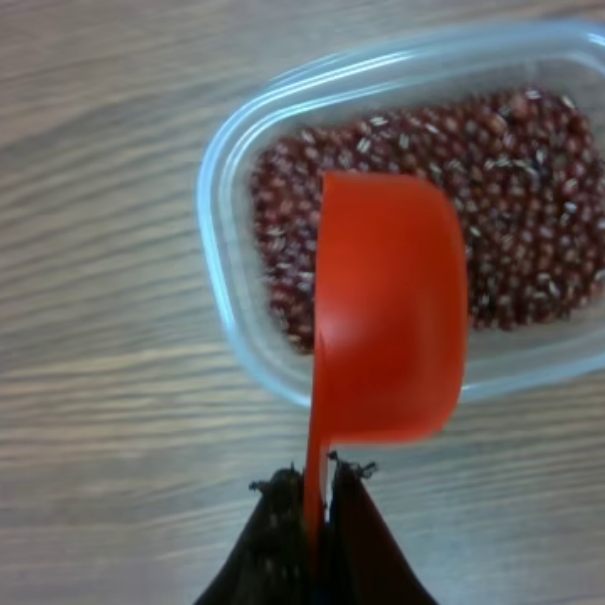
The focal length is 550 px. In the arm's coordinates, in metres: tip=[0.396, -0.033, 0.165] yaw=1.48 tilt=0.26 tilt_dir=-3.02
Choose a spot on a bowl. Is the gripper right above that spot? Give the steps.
Bowl: pixel (578, 57)
Spot straight below the gripper: (351, 313)
Error right in the picture ~ 0.077 m
Error up in the picture ~ 0.100 m
Picture right, in the arm's axes = (cos(yaw), sin(yaw)) = (cos(1.48), sin(1.48)) = (0.091, 0.996)
Picture up, in the arm's axes = (-sin(yaw), cos(yaw)) = (-0.996, 0.091)
Move = error right * picture right + error up * picture up = 0.077 * (0.091, 0.996) + 0.100 * (-0.996, 0.091) = (-0.093, 0.086) m
Goal = tip + move = (0.396, -0.033) + (-0.093, 0.086) = (0.303, 0.053) m
Length of the move = sqrt((-0.093)**2 + 0.086**2) = 0.127 m
Lined up (within 0.02 m)? 0.127 >= 0.02, so no
